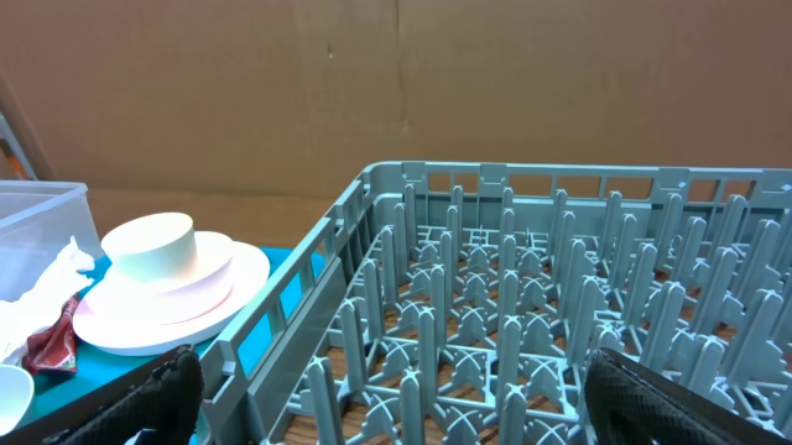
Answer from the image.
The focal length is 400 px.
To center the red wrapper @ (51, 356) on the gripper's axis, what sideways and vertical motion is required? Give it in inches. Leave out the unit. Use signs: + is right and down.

[-11.2, 6.7]

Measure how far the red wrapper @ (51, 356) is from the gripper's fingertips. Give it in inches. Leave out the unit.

14.9

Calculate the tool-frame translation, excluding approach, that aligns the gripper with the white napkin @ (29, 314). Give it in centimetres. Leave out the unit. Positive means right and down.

[-31.3, 14.3]

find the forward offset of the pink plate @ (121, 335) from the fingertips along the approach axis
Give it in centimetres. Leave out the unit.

20.7

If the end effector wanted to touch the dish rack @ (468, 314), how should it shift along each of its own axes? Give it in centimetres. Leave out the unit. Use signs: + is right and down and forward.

[5.8, 12.7, 18.5]

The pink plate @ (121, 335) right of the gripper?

no

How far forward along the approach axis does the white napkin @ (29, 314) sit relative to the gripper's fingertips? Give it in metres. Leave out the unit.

0.203

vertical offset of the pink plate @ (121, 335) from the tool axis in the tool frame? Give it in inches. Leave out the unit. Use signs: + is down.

6.7

